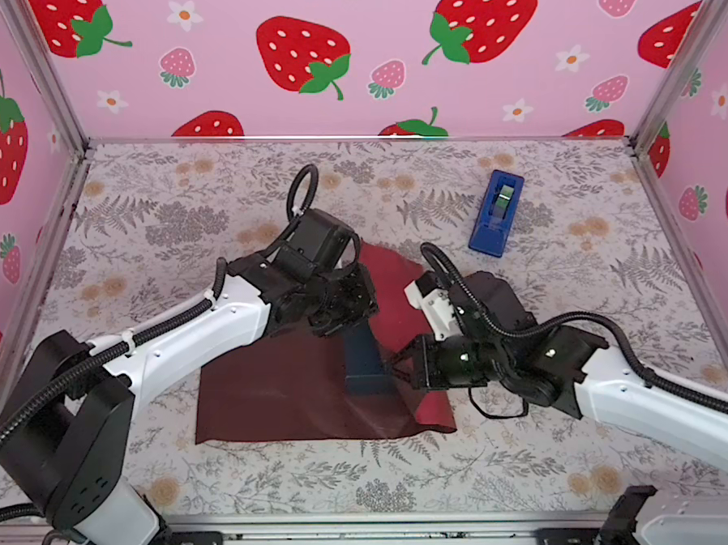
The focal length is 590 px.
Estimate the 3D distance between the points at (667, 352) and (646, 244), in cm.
21.5
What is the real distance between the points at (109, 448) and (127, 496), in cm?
15.3
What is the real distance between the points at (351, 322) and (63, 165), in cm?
79.5
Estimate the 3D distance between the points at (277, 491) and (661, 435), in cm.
50.5
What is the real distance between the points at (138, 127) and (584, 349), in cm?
98.6
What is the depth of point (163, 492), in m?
0.812
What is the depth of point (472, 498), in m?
0.809
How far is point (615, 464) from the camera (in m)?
0.835
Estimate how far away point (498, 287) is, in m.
0.639
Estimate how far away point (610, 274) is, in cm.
103.7
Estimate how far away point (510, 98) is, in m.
1.207
